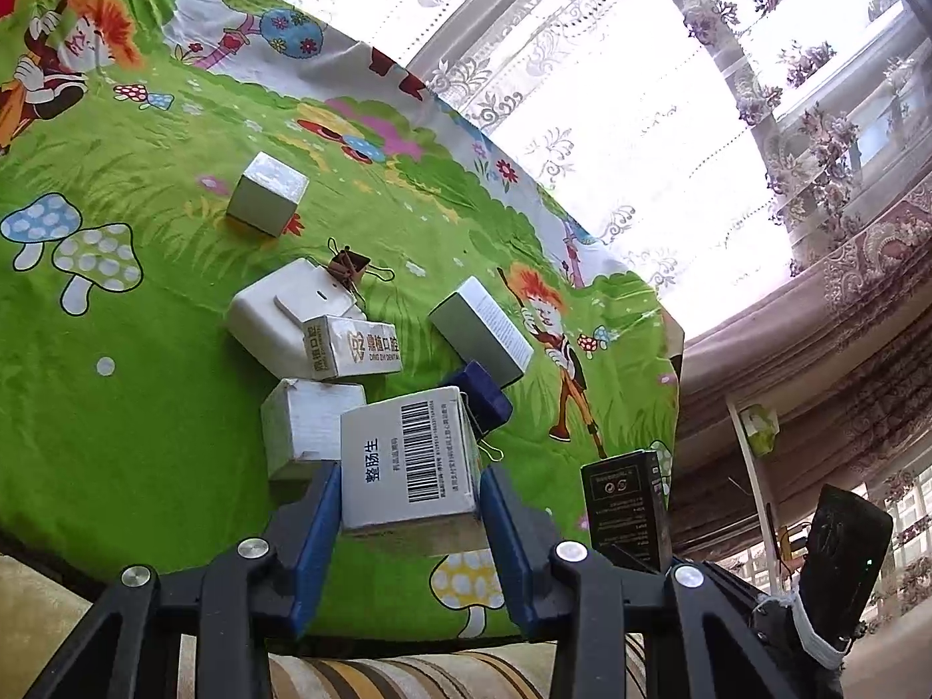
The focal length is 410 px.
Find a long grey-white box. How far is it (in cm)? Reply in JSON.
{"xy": [479, 333], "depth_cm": 31.0}
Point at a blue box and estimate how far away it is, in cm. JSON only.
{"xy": [479, 393], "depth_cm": 27.6}
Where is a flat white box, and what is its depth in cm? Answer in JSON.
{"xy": [285, 316], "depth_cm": 20.8}
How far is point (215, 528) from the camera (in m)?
0.16
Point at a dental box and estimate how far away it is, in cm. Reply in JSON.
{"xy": [354, 347], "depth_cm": 21.0}
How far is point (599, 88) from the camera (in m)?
0.52
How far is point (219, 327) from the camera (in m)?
0.21
